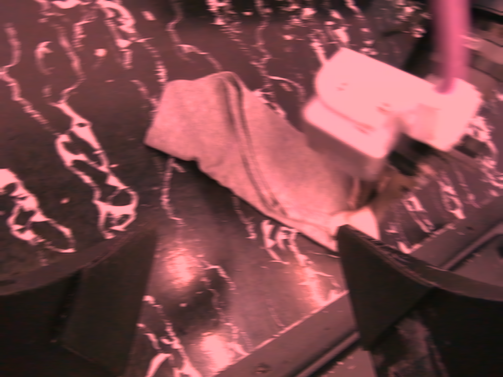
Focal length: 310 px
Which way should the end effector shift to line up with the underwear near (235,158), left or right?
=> left
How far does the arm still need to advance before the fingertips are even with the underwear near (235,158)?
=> 9.7 cm
